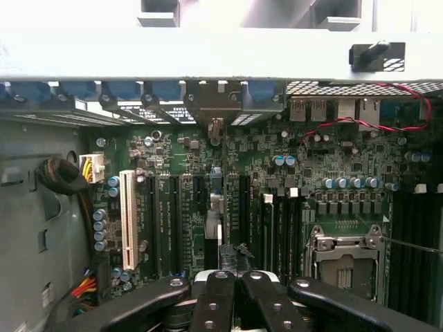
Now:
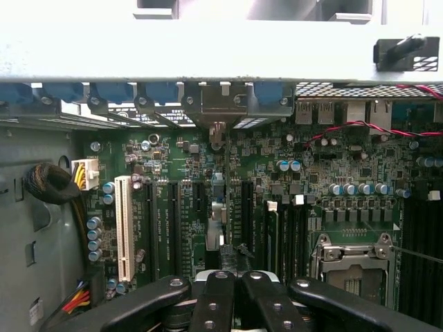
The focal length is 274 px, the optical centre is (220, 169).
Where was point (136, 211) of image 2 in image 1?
[139, 203]
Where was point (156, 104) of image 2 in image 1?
[160, 101]
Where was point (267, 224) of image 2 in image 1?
[263, 216]
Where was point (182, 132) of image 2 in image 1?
[183, 129]
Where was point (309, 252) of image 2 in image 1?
[303, 243]
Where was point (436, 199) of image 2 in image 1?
[423, 192]
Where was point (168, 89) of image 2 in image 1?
[172, 87]
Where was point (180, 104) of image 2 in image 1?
[182, 102]
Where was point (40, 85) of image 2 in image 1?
[57, 83]
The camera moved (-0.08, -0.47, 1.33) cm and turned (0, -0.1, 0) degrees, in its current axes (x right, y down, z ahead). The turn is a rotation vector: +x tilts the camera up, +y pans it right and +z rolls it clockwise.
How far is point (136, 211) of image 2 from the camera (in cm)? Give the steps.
Match in image 1: (139, 203)
Lens distortion: small
Corrected for the turn = (139, 203) rotated by (0, 0.1, 0) degrees = (140, 203)
Parallax in y = 203 − 211 = -8 px, too small to triangulate
Depth by eye ≈ 22.9 cm
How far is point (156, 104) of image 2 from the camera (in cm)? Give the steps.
Match in image 1: (160, 101)
Lens distortion: small
Corrected for the turn = (160, 101) rotated by (0, 0.1, 0) degrees = (161, 101)
Parallax in x = 161 − 156 = 5 px, too small to triangulate
Depth by eye ≈ 11.7 cm
